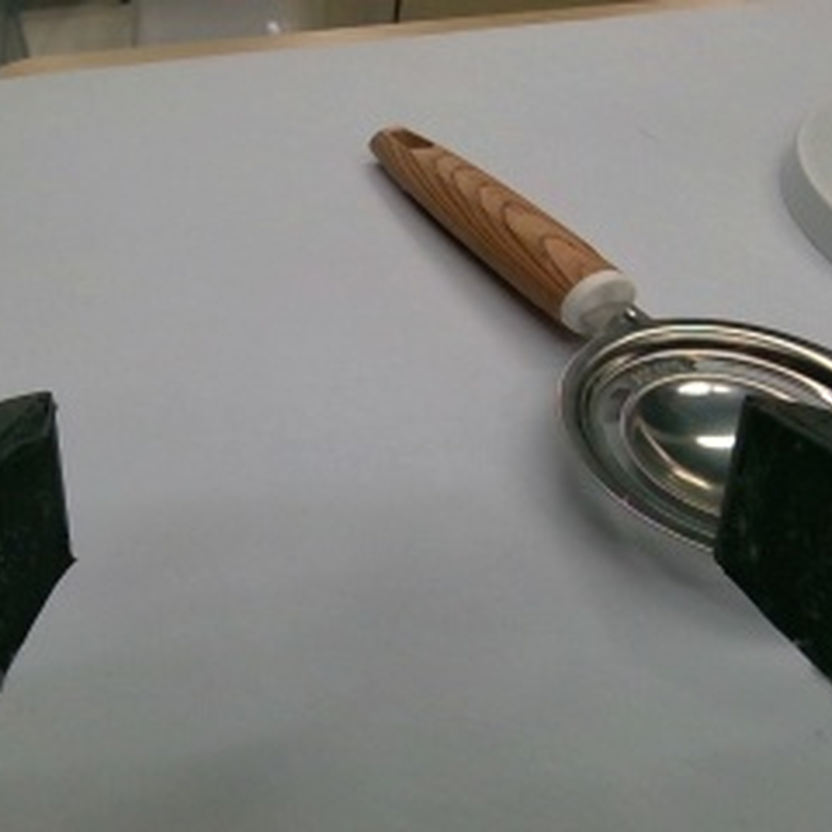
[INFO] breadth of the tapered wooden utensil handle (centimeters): 2.0
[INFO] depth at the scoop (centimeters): 16.4
